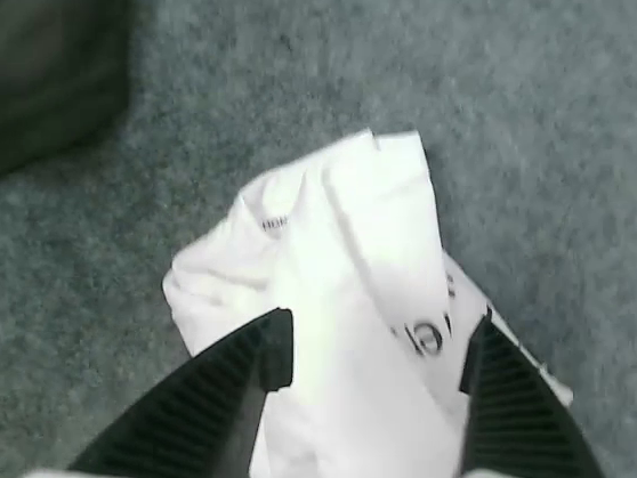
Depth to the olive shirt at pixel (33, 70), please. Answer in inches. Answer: 7.1 inches
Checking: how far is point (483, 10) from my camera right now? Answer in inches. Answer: 9.0 inches
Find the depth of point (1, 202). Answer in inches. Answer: 8.1 inches
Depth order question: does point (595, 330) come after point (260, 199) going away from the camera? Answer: yep
